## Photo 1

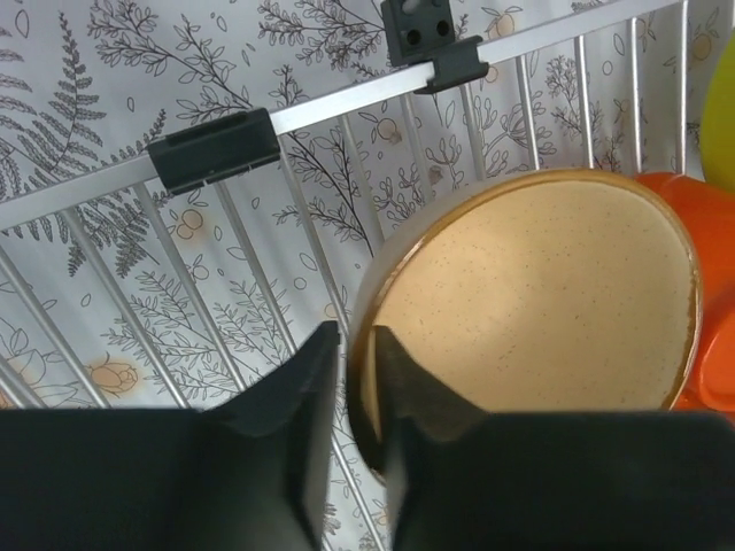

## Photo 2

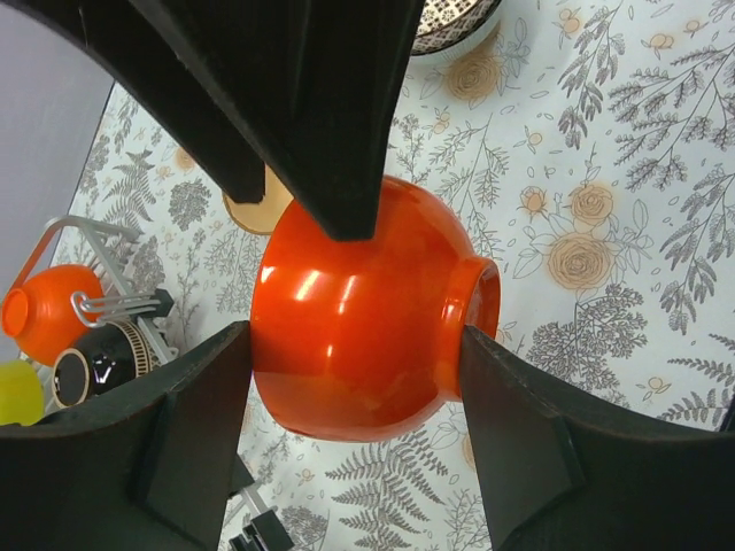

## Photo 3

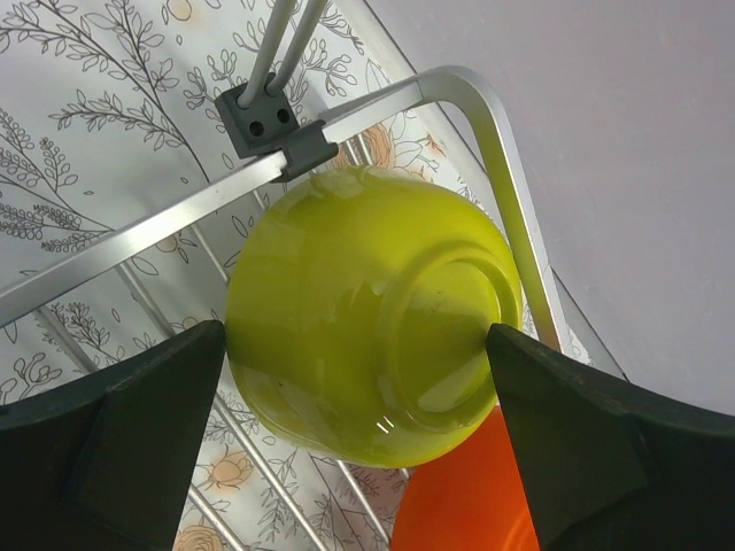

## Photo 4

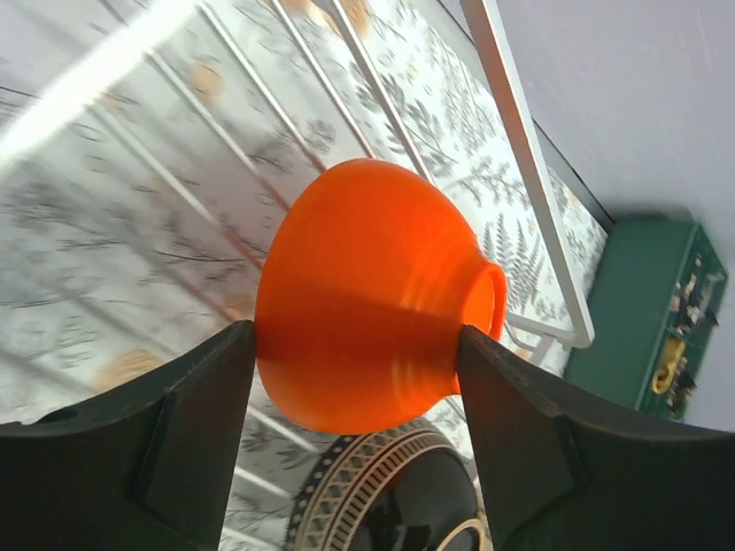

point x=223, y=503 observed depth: 0.115 metres
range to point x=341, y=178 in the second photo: 0.105 metres
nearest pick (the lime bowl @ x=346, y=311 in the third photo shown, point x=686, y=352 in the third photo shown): the lime bowl @ x=346, y=311 in the third photo shown
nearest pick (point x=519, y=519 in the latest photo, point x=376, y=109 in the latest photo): point x=519, y=519 in the latest photo
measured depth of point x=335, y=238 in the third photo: 0.126 metres
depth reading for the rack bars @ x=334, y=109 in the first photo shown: 0.128 metres
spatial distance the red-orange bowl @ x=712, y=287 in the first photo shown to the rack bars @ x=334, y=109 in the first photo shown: 0.142 metres
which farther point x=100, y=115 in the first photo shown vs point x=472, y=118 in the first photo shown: point x=472, y=118 in the first photo shown
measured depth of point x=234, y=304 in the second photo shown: 0.442 metres
